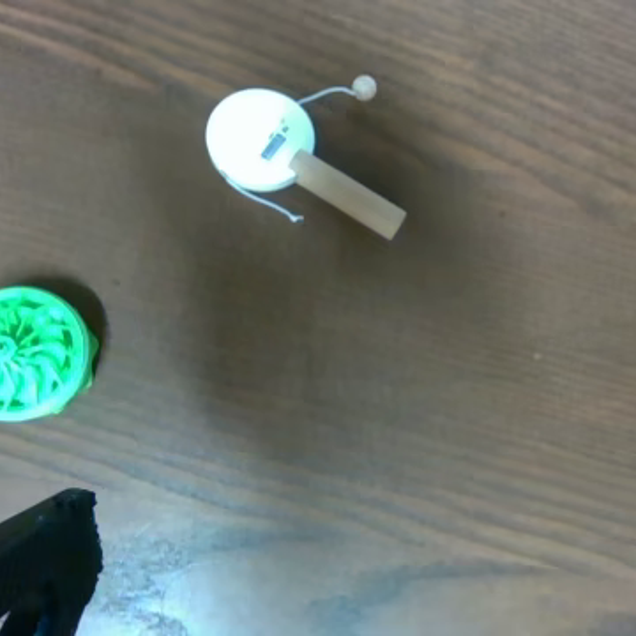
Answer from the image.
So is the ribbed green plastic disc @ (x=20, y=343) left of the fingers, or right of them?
Left.
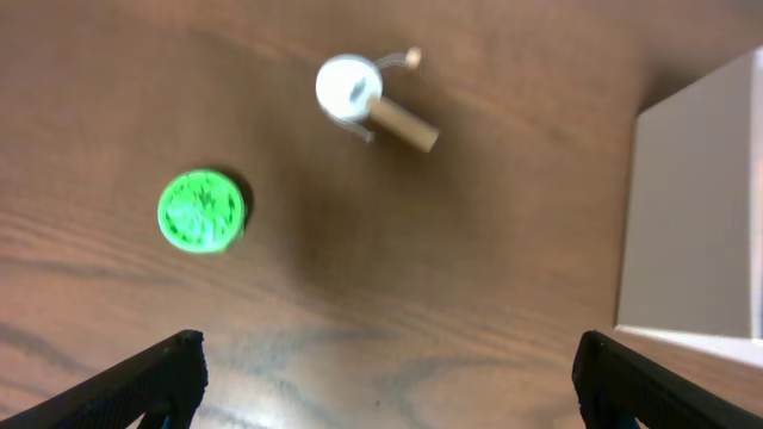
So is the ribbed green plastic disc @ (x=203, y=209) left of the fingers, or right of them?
Left.
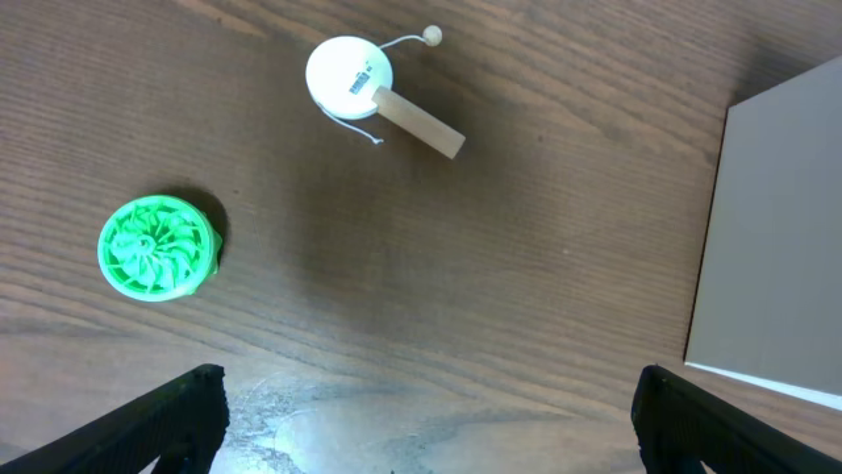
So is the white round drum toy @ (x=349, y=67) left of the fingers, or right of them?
Left.
